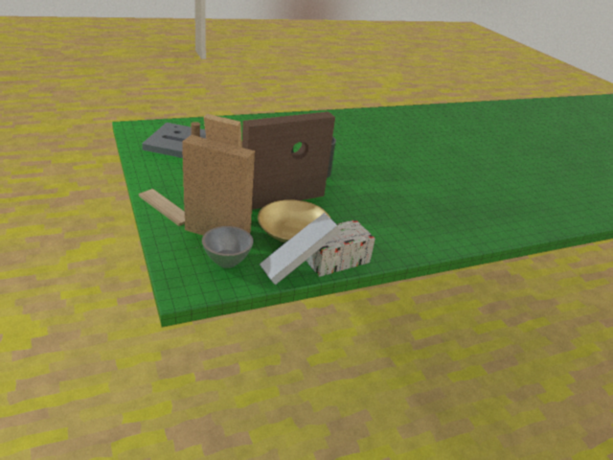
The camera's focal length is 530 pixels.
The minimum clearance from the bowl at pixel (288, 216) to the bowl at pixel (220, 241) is 4.7 cm.
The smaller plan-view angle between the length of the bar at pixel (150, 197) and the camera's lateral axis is 43°.
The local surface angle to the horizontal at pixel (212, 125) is 79°.
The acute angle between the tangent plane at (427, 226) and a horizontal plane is 0°.
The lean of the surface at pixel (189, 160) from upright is 0°.
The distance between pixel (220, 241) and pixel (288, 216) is 17.3 cm.
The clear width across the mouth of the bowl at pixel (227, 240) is 7.7 cm.
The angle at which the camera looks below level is 34°.
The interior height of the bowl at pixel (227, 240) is 3.7 cm.
